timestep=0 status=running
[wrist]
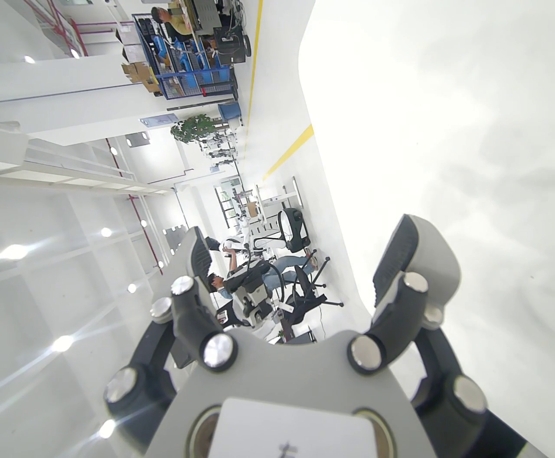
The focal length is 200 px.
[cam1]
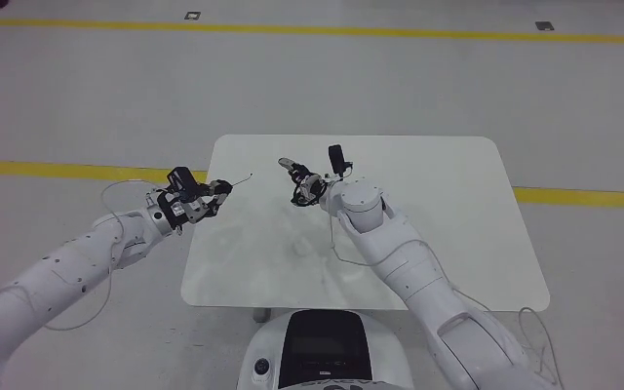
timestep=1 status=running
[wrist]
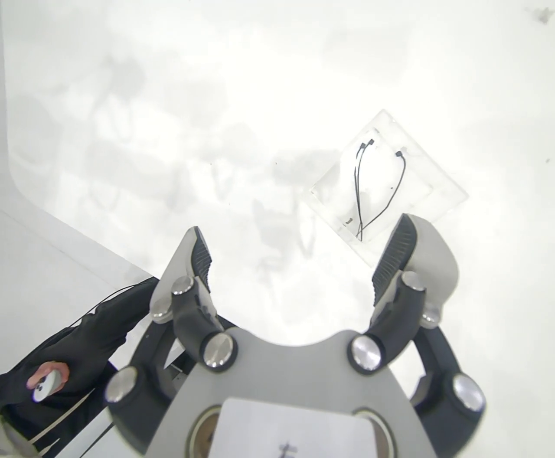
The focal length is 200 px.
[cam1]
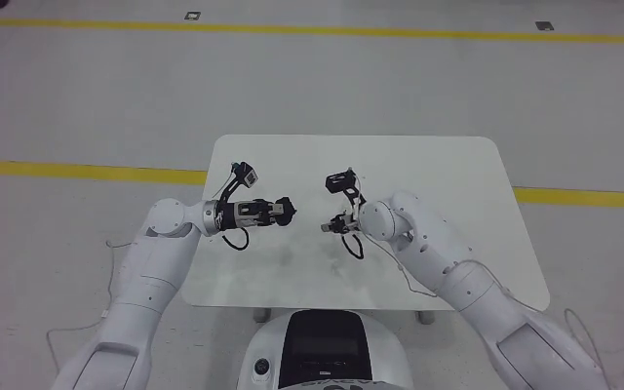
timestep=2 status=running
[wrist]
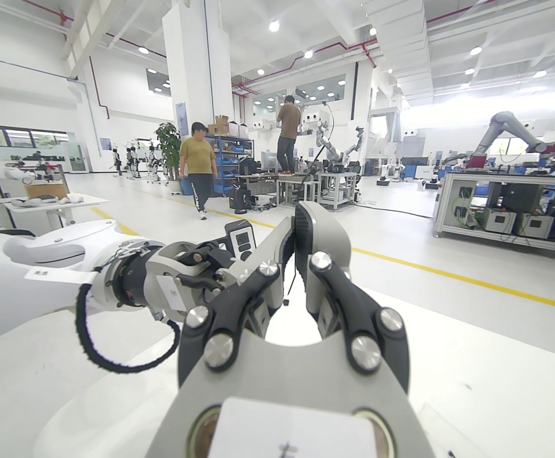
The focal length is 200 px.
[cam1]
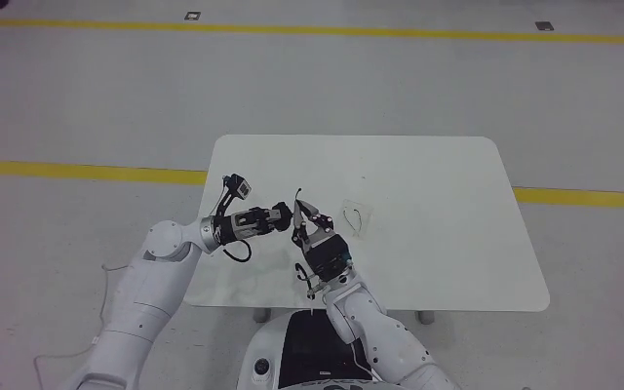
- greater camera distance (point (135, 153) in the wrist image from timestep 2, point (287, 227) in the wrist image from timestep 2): Point (135, 153) in the wrist image from timestep 2.
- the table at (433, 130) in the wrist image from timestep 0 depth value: 192 millimeters.
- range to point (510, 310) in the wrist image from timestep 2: 1404 millimeters.
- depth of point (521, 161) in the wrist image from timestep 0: 141 millimeters.
